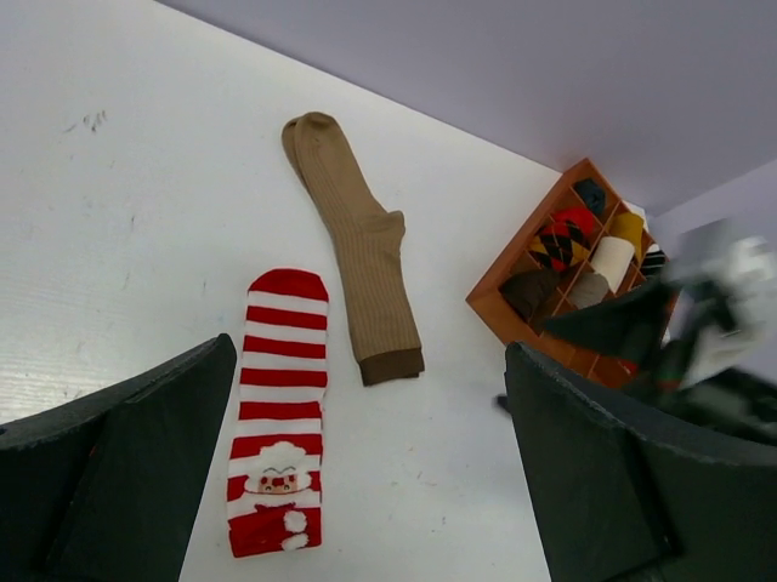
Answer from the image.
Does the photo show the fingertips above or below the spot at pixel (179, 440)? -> above
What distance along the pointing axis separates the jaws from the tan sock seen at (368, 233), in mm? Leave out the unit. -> 312
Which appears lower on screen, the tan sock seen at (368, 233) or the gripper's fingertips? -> the gripper's fingertips
